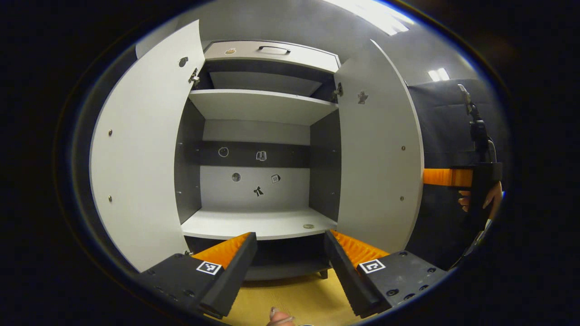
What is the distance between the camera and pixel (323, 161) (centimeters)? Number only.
54.7

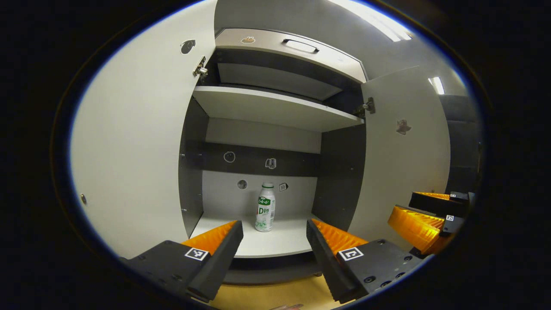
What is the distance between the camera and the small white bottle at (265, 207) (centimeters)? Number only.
40.4

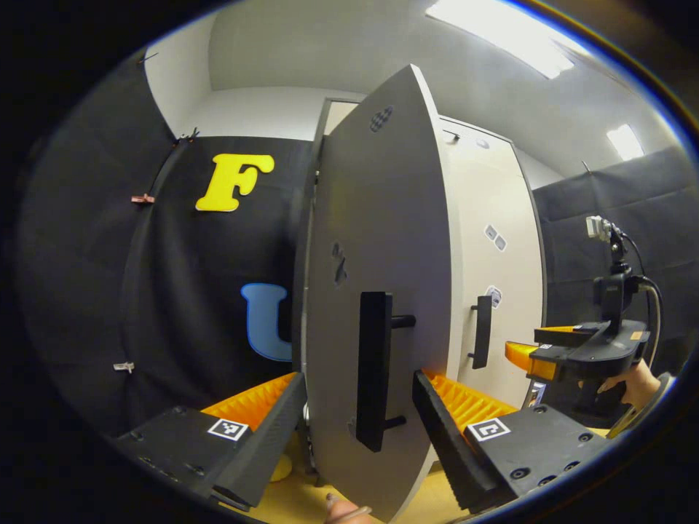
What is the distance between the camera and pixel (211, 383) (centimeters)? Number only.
58.1

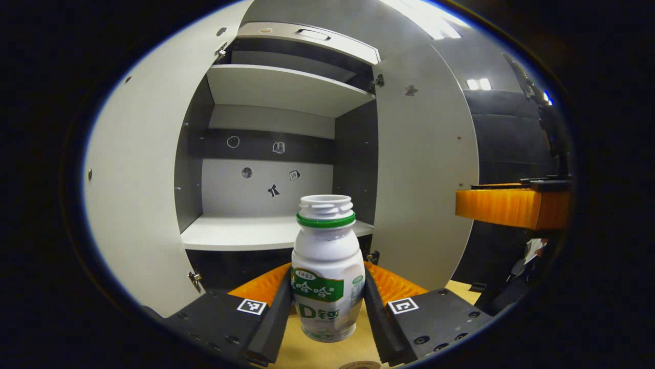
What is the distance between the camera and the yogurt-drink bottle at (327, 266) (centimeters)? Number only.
9.0

